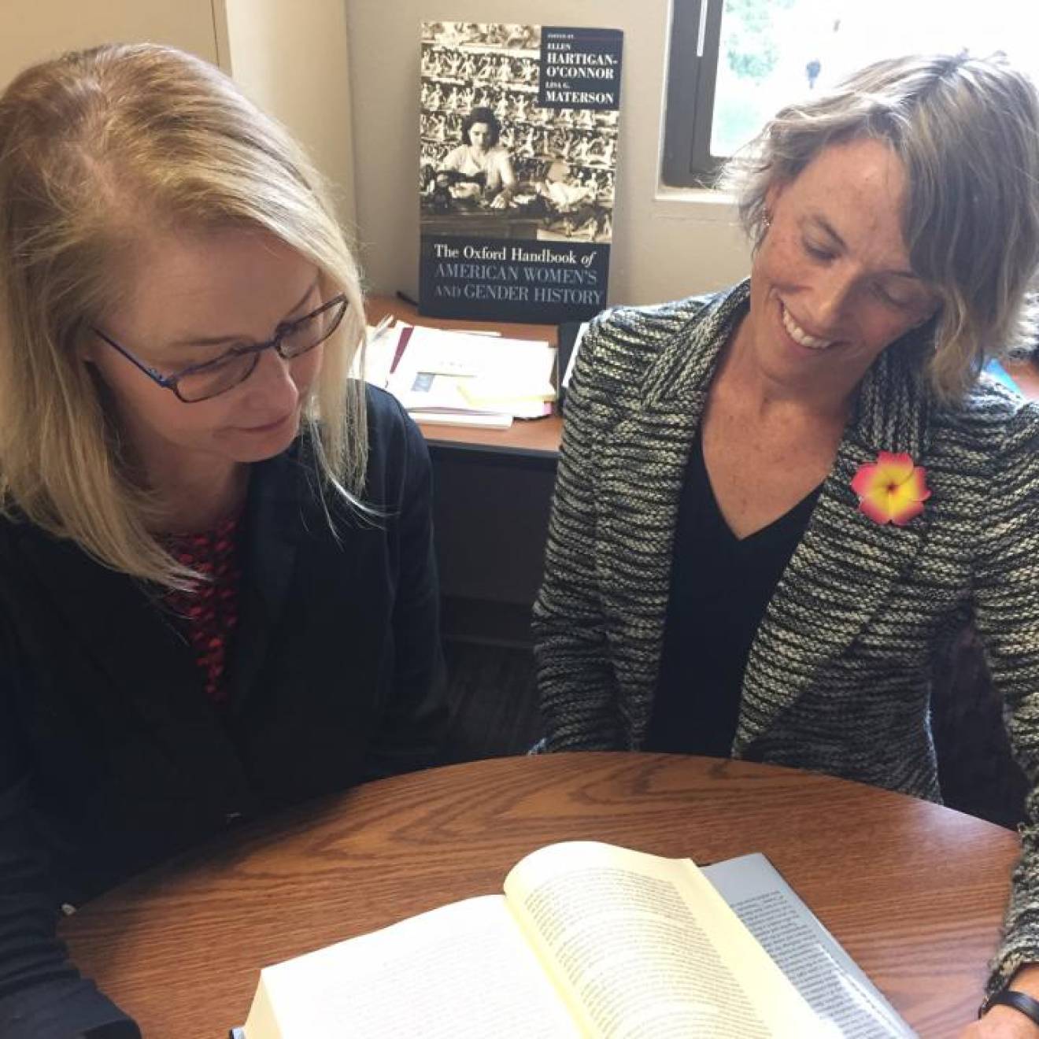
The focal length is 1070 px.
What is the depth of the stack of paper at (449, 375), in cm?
175.9
